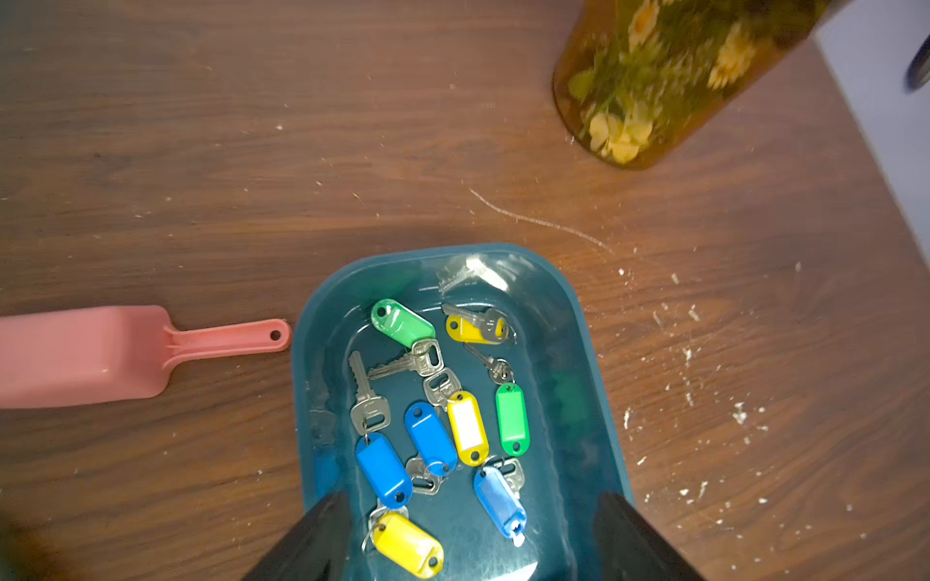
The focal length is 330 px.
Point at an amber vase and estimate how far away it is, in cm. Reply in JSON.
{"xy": [657, 61], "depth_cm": 24.5}
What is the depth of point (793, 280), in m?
0.354
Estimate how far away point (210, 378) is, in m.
0.208
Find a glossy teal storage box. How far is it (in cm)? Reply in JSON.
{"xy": [482, 275], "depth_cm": 22.3}
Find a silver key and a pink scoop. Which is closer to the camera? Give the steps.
Silver key: at (414, 359), depth ≈ 23.2 cm
Pink scoop: at (104, 354), depth ≈ 17.1 cm
Depths: 17.1 < 23.2
Answer: pink scoop
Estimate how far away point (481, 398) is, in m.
0.240
